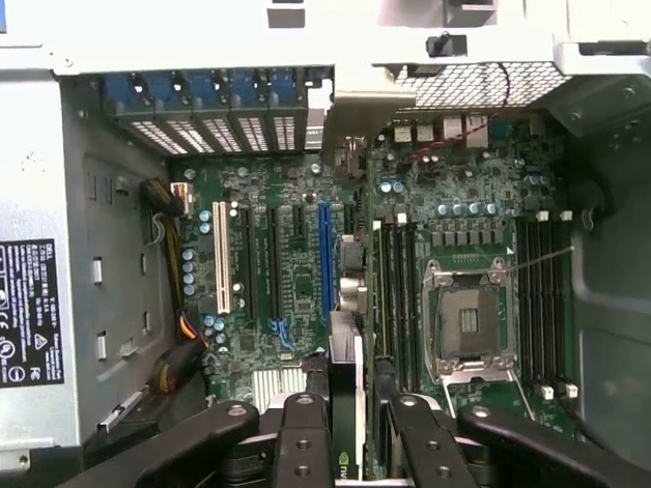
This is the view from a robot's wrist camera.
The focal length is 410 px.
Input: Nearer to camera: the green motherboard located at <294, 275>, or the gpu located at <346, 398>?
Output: gpu
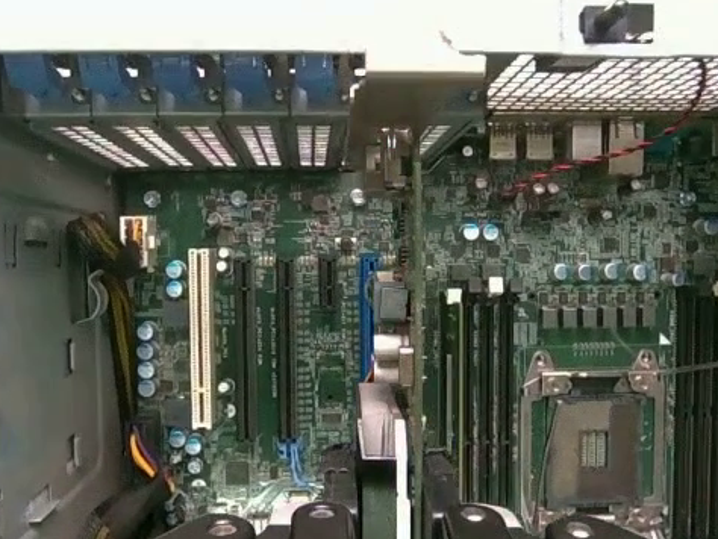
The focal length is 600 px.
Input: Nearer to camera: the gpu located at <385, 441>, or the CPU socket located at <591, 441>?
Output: gpu
